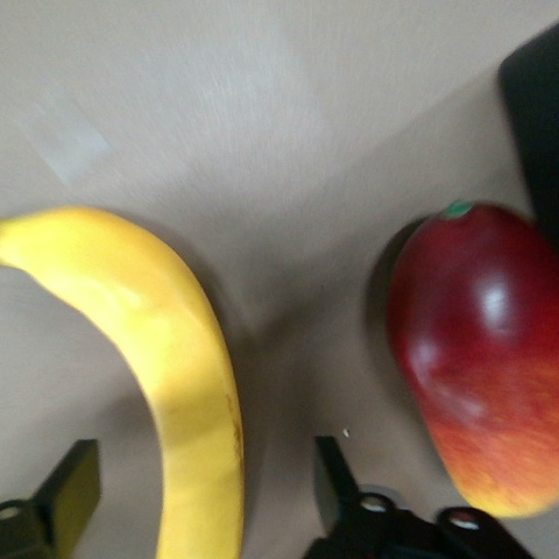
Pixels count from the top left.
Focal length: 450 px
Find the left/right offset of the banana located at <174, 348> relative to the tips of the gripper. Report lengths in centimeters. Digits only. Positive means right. -1.2
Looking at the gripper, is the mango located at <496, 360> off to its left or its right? right
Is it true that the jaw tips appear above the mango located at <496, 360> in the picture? no
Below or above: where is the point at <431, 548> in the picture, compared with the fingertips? below
